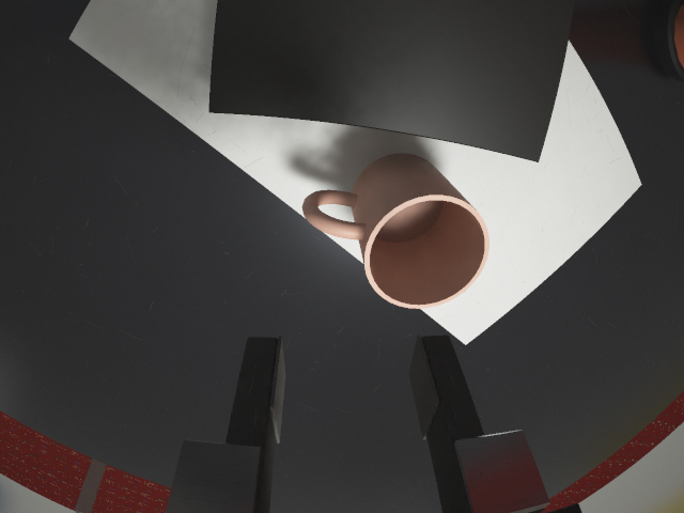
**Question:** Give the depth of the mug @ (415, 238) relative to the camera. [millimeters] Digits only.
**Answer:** 295

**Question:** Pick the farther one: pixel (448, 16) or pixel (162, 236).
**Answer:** pixel (162, 236)

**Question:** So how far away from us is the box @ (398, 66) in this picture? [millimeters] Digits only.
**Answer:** 188

